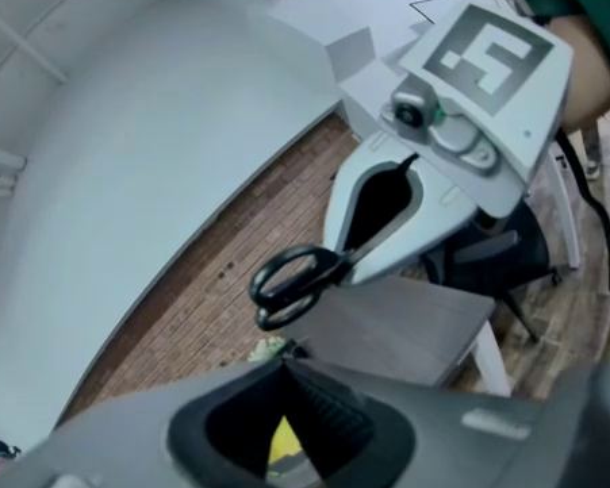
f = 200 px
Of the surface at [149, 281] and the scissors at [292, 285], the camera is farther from the surface at [149, 281].
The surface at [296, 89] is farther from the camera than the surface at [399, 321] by 45.4cm.
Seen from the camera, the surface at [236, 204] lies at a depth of 102.8cm.
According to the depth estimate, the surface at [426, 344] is 40.7cm from the camera.
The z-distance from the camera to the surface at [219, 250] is 100.5cm.
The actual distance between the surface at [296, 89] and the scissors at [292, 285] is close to 121.8cm.
